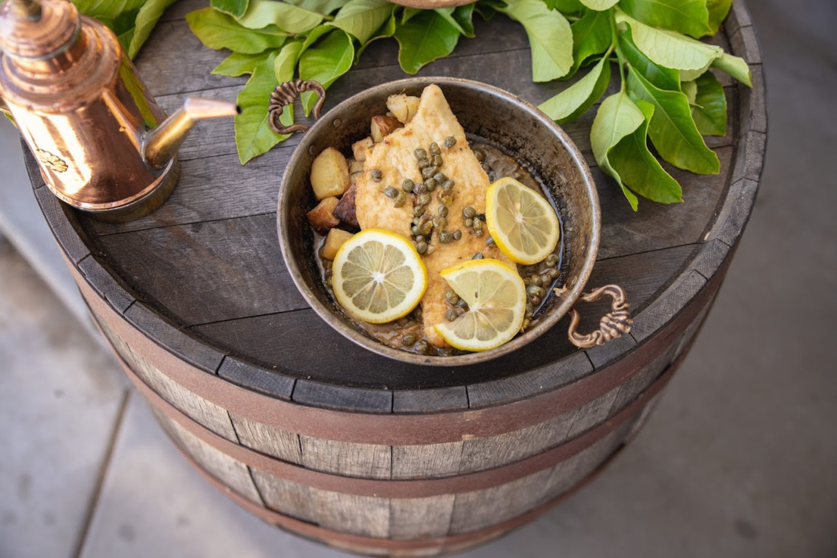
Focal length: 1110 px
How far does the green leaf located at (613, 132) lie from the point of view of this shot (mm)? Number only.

843

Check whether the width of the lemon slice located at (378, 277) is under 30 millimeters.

no

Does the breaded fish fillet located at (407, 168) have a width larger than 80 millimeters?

yes

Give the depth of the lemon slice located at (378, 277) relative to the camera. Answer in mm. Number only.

776

